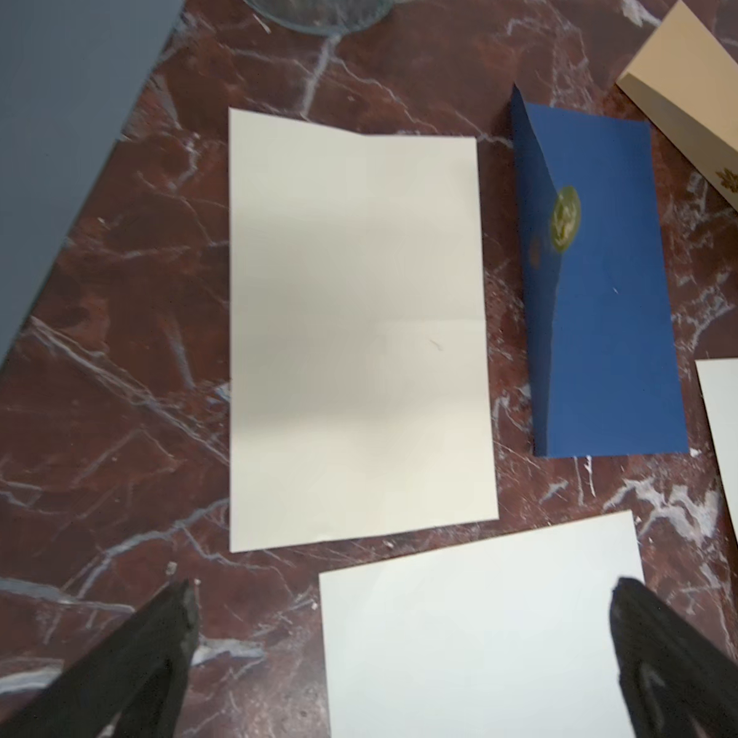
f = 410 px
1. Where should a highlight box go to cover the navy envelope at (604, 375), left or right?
Right.
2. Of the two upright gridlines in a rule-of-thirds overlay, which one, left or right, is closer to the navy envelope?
Right.
